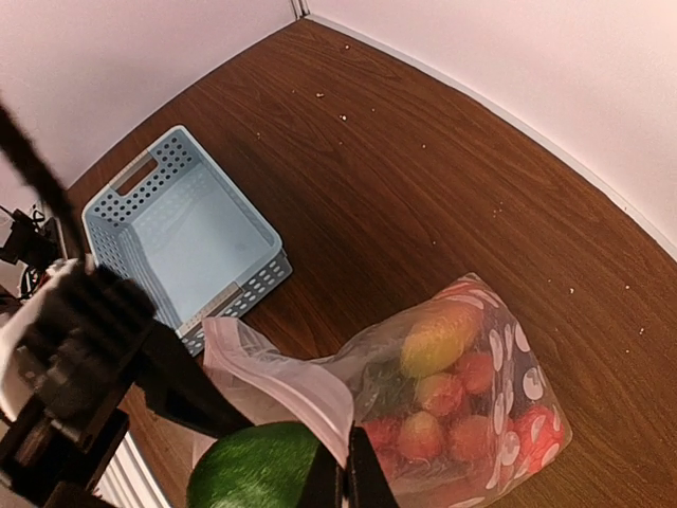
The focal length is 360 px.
closer one? point (x=462, y=23) / point (x=168, y=435)
Return JSON.
Answer:
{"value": "point (x=168, y=435)"}
What's the length of the vector from point (x=462, y=23) to point (x=530, y=228) in inches? Round it. Return JSON.
Answer:
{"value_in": 13}
depth from camera for point (x=530, y=228)
I need it in inches. Round it. Return JSON.
Answer:
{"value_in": 16}
Can you tell me which is farther away, point (x=369, y=296) or point (x=164, y=40)? Return JSON.
Answer:
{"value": "point (x=164, y=40)"}
I want to know how far point (x=372, y=326) is from the camera. I need it in inches. Round it. Return JSON.
Answer:
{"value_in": 16}
What's the distance between point (x=164, y=40) and point (x=168, y=435) in inches? Round it. Return JSON.
Answer:
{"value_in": 28}
